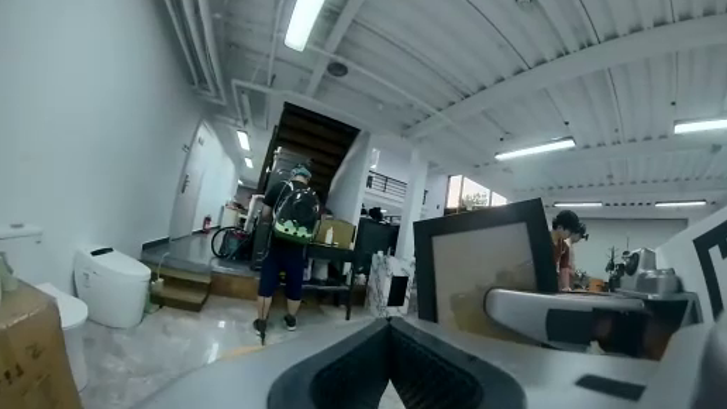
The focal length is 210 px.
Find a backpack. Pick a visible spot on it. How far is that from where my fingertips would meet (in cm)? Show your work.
Where the fingertips would meet: at (399, 310), depth ≈ 11.0 cm
Backpack: at (297, 213), depth ≈ 155.3 cm
Forward = object depth - fingertip depth = 155.3 - 11.0 = 144.3 cm
Right of the fingertips ≈ -67.2 cm
Down from the fingertips ≈ -5.0 cm
Distance = sqrt(forward^2 + right^2 + down^2) = sqrt(144.3^2 + (-67.2)^2 + (-5.0)^2) = 159.3 cm
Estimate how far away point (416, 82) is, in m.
2.205
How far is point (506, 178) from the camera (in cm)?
428.4
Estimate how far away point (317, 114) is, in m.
2.976
